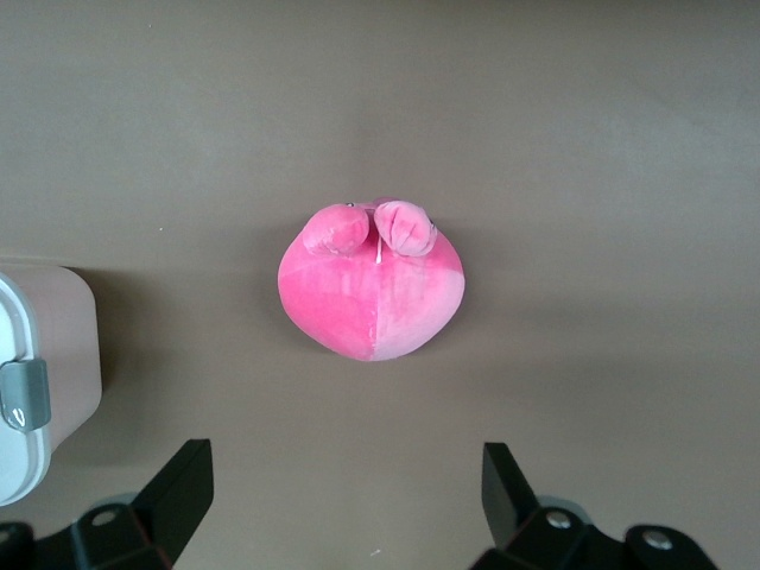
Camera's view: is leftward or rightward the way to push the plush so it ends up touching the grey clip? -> leftward
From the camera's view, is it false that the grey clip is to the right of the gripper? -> yes
